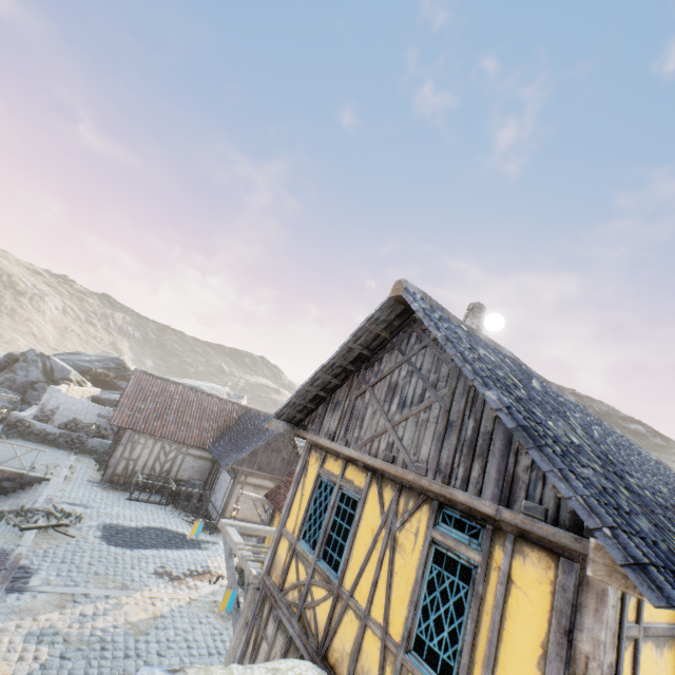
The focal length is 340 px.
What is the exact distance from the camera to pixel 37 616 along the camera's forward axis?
26.4 ft

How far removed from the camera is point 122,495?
56.1ft

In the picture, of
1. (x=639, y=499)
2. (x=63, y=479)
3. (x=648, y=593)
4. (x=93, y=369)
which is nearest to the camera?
(x=648, y=593)

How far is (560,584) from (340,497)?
3.69m

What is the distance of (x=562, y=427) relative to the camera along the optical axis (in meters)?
4.46

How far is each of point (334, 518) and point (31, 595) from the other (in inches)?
347

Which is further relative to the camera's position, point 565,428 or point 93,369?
point 93,369

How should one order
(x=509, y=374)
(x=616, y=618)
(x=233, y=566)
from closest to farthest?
(x=616, y=618) < (x=509, y=374) < (x=233, y=566)

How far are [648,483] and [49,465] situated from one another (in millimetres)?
23841

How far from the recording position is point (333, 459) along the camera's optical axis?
6809 millimetres

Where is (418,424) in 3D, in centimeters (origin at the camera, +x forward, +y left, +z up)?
(508, -121, -131)

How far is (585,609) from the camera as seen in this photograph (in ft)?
9.89

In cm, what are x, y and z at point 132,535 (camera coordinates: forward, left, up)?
(1341, 815, -786)

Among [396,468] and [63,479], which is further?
[63,479]

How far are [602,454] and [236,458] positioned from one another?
51.5 ft

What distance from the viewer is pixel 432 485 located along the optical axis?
4.39m

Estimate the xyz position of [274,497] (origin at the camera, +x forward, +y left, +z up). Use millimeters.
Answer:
(13586, 2526, -6432)

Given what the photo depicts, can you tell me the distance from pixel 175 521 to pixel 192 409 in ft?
23.2

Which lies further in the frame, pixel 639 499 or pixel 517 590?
pixel 639 499

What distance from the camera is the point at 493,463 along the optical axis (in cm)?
389

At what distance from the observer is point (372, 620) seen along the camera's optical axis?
4.59m

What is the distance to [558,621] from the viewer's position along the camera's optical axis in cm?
307

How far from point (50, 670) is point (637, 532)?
10587mm
